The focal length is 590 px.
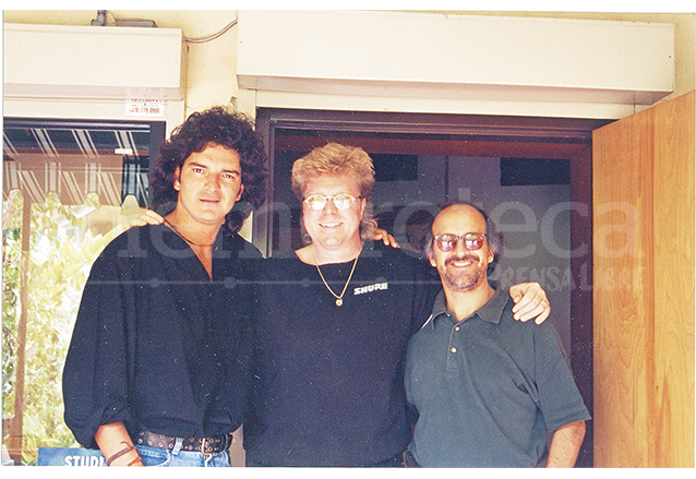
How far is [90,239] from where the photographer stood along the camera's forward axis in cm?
236

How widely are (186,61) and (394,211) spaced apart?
1.03 m

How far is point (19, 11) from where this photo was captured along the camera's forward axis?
2275 millimetres

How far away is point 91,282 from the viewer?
2.10m

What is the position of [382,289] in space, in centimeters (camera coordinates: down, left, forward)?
(19, -13, 221)

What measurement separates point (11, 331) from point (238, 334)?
93 cm

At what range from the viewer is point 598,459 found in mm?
2432

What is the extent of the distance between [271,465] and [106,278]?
35.7 inches

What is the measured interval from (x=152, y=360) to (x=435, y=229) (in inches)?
44.9

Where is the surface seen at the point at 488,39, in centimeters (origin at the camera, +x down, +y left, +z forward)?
(-78, -55, 230)

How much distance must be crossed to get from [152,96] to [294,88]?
56 centimetres

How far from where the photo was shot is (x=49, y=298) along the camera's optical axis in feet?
7.63

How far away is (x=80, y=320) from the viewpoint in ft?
6.77

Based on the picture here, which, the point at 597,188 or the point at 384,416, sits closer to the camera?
the point at 384,416

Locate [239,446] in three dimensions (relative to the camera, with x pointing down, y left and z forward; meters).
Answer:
(0.81, 0.43, 2.32)

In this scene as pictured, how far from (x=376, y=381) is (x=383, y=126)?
1.03m

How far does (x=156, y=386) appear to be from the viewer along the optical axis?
203cm

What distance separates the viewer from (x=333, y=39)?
2260 millimetres

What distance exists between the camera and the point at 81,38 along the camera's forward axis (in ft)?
7.36
